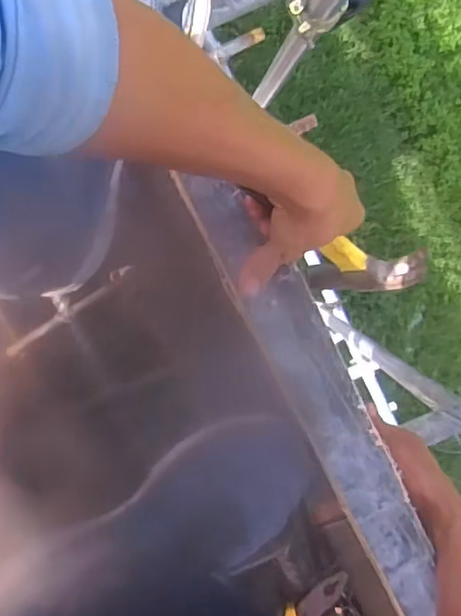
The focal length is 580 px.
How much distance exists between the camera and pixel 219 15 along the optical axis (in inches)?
33.85

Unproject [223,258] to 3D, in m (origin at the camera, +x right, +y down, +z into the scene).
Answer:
(-0.005, -0.040, 0.459)

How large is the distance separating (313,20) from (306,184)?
669mm

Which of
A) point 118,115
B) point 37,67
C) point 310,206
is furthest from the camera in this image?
point 310,206

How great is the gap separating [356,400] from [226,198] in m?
0.192

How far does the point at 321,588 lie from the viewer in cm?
59.2

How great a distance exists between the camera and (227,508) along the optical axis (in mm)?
538

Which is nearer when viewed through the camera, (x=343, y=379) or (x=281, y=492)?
(x=343, y=379)

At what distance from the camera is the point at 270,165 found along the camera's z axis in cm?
29.4

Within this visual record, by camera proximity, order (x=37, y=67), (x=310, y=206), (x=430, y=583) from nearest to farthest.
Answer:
(x=37, y=67)
(x=310, y=206)
(x=430, y=583)

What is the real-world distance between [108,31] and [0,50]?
0.147 ft

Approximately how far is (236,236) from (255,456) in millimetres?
216

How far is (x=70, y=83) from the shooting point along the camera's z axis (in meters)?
0.179

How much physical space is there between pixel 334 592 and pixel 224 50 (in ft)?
6.602

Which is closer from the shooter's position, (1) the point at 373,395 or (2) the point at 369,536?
(2) the point at 369,536

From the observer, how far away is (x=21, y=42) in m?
0.160

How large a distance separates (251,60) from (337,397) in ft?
6.995

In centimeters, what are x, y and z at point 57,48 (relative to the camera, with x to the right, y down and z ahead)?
(-5.2, -7.8, 17.1)

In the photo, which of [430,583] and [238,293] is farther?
[430,583]

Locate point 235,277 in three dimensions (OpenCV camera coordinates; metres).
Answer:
(0.004, -0.025, 0.460)

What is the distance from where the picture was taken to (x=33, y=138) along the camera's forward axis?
191 mm

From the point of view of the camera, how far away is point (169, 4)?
0.360m

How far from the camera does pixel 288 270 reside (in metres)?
0.463
